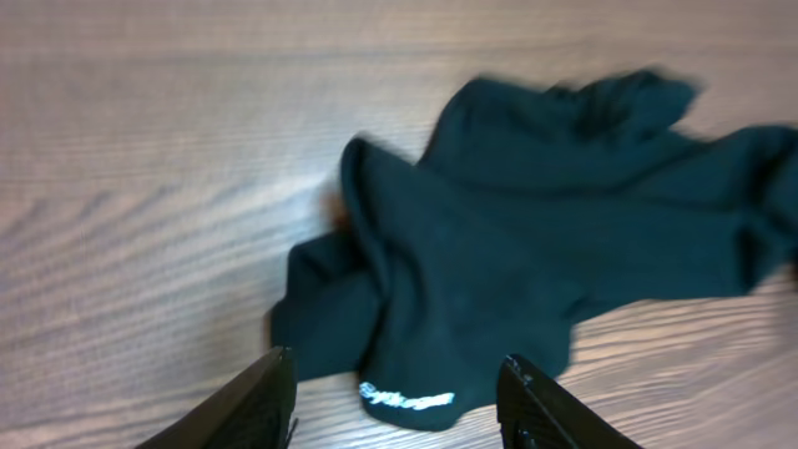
The black fabric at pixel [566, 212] is how far from the camera? No need to be exact.
Roughly 31 centimetres.

How much lateral travel brings the tool tip in line with the black fabric? No need to be exact.
Right 13 centimetres.

